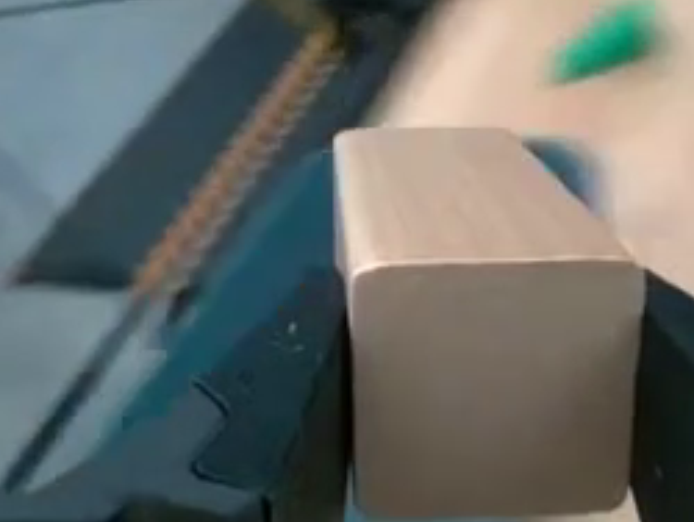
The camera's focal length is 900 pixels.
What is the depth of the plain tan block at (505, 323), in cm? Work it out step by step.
Actual size ≈ 3.0 cm
Edge pixels: (348, 323), (639, 323)
Size in the image = 639 - 348 = 291 px
Depth = focal length × actual size / size in the image = 900 × 3.0 / 291 = 9.3 cm
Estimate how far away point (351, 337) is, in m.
0.09
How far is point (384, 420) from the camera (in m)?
0.09
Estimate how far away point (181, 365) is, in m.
0.35
